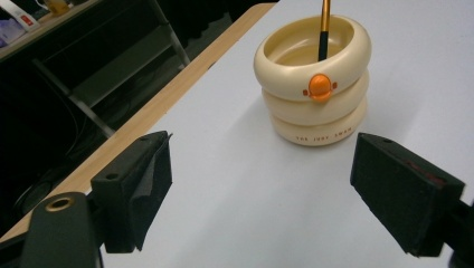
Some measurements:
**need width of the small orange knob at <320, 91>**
16 millimetres

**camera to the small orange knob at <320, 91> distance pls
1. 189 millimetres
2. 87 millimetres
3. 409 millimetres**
1.

